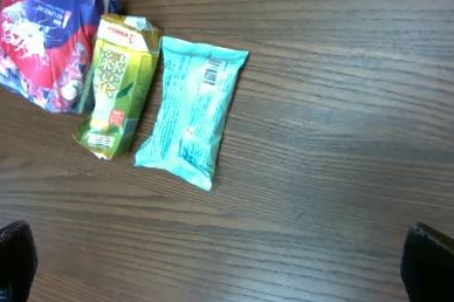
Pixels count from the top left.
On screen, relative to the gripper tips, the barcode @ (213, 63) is higher.
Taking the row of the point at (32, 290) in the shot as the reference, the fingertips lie above it.
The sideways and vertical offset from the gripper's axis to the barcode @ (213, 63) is 0.2 inches to the left and 1.6 inches down.
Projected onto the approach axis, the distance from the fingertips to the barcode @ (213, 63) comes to 10.2 inches.
